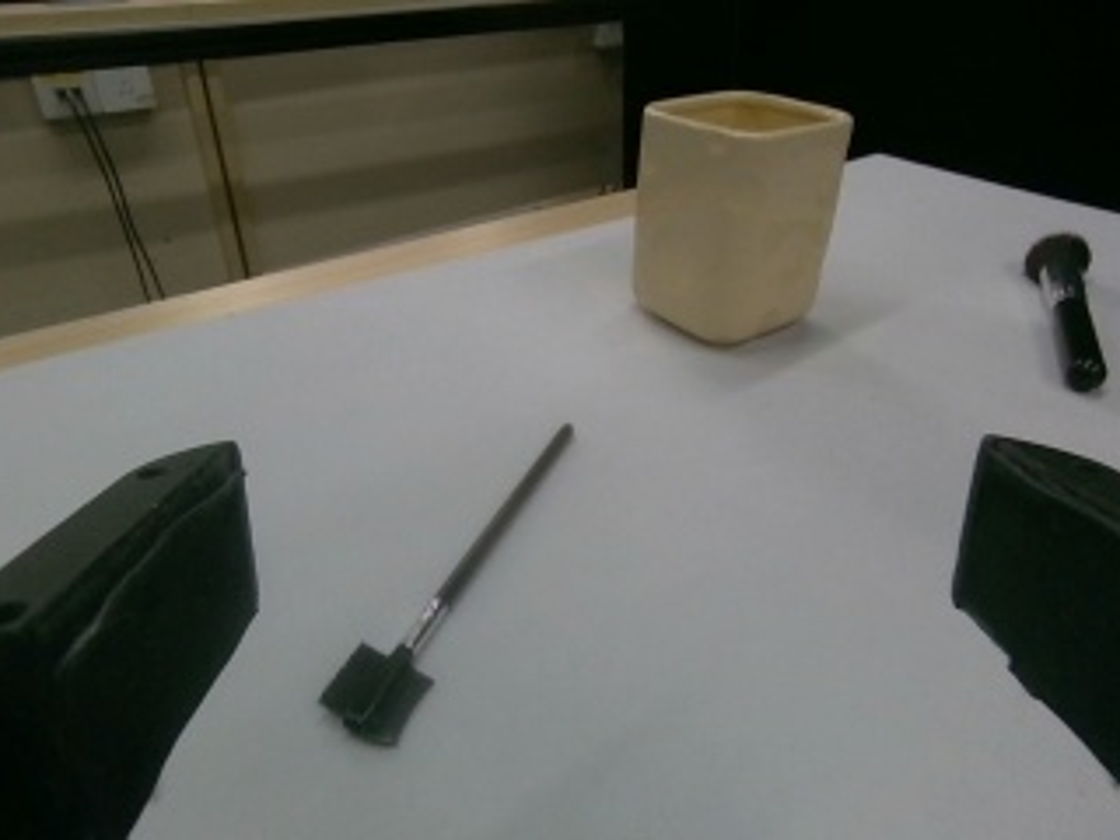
Which of these two is further from the camera: the cream square cup, the thin black flat brush @ (x=463, y=579)?
a) the cream square cup
b) the thin black flat brush

a)

I need the width of the cream square cup.
a) 9.8 cm
b) 16.8 cm

a)

So how far away from us is the thick black powder brush @ (x=1065, y=313) in this picture?
a) 83.0 cm
b) 39.7 cm
c) 19.0 cm
d) 173.4 cm

b)

